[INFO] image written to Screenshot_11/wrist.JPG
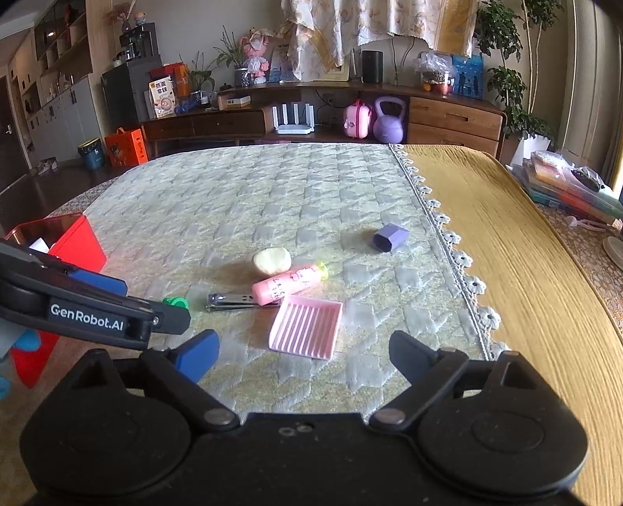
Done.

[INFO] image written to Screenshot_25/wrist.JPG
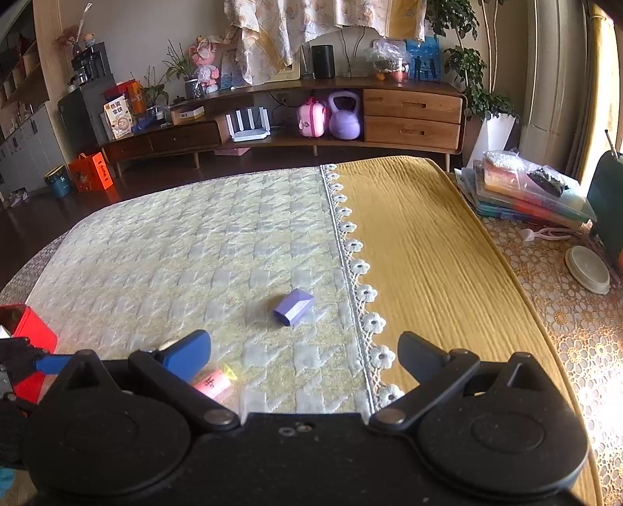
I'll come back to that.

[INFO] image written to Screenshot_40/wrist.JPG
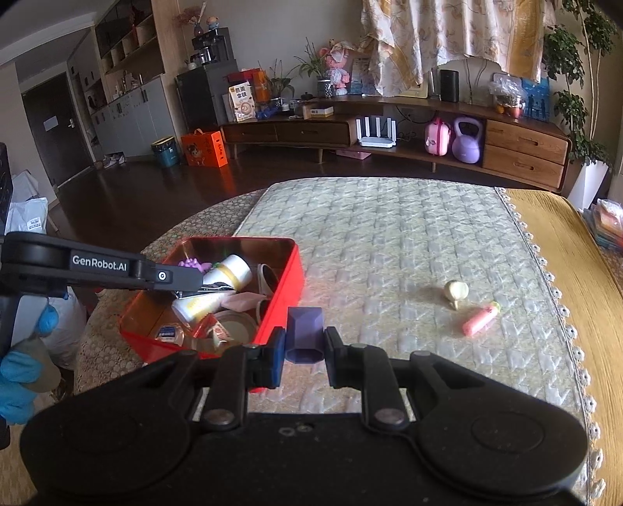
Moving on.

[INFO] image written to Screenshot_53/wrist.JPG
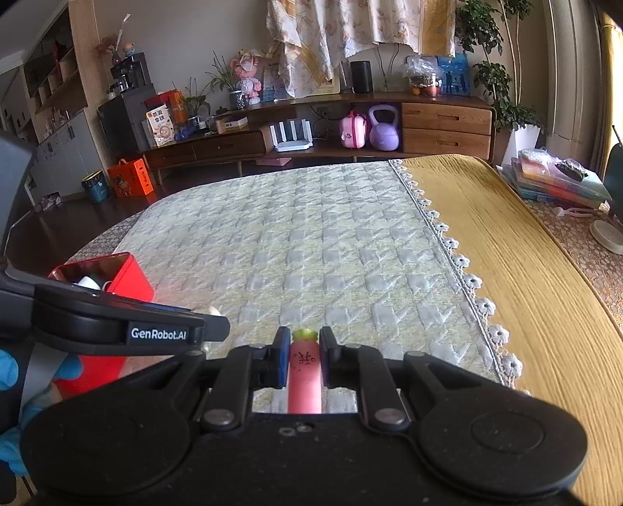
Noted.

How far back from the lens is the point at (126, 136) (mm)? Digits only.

1964

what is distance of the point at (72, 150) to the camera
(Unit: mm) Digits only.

2281

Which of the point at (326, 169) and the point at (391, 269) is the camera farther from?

point at (326, 169)

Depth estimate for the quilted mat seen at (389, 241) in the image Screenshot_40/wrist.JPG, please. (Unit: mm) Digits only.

437

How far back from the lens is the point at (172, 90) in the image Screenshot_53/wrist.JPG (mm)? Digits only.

1904

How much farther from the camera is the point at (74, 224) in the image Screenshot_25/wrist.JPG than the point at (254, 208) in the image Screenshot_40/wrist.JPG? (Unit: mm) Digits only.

1005

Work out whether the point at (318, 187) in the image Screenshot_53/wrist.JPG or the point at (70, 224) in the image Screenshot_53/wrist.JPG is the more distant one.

point at (70, 224) in the image Screenshot_53/wrist.JPG

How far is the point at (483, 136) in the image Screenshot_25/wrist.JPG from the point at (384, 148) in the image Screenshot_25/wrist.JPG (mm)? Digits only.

557

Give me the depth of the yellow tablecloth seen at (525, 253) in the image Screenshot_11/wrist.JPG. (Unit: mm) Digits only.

247

